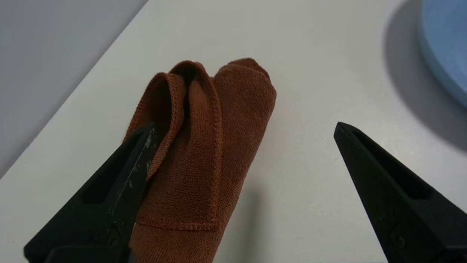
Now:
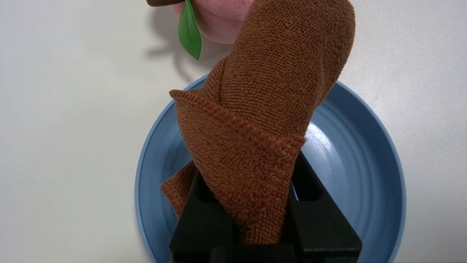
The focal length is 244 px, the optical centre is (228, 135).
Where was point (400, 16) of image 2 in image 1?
out of view
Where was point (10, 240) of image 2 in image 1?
[241, 52]
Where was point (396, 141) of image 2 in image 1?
out of view
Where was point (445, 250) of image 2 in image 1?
out of view
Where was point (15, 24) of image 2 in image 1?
out of view
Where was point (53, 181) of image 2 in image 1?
[290, 16]
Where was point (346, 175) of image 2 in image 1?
out of view
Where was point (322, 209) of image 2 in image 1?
on the gripper
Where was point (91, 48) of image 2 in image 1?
out of view
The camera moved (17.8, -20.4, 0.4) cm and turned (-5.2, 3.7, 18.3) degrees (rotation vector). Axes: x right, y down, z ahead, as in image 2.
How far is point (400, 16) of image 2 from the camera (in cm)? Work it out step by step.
Same point in image 1: out of view, so can't triangulate
Depth ≈ 22.4 cm
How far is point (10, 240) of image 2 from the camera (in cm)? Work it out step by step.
Same point in image 1: (241, 52)
Lens distortion: small
Corrected for the turn = (241, 52) rotated by (5.2, -3.7, -18.3) degrees = (194, 29)
Disparity in y = 29 − 240 = -211 px
Pixels from centre = 29 − 135 = -106 px
Depth = (focal length × move down − pixels from centre × move ahead) ÷ disparity = (244 × (-20.4) − (-106) × 0.4) ÷ (-211) = (-4977.6 − (-42.4)) ÷ (-211) = -4935.2 ÷ (-211) = 23.4 cm
